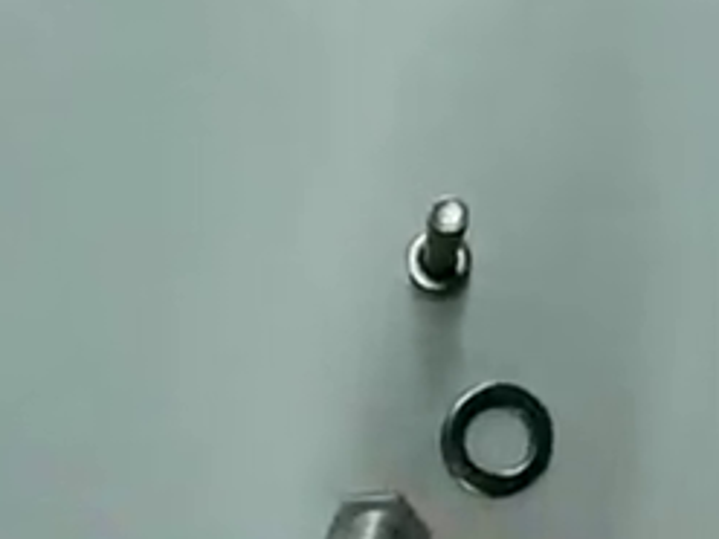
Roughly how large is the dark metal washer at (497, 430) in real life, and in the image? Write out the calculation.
Real size ≈ 3.7 cm
Endpoints: (497, 383), (497, 496)
Apparent size = 496 - 383 = 113 px
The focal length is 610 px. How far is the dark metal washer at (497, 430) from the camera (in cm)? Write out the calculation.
Depth = focal length × real size / apparent size = 610 × 3.7 / 113 = 20.0 cm
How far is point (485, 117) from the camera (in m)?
0.21
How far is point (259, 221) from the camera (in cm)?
20.9
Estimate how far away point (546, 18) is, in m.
0.21
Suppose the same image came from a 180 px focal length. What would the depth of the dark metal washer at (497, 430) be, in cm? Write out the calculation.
Depth = focal length × real size / apparent size = 180 × 3.7 / 113 = 5.9 cm
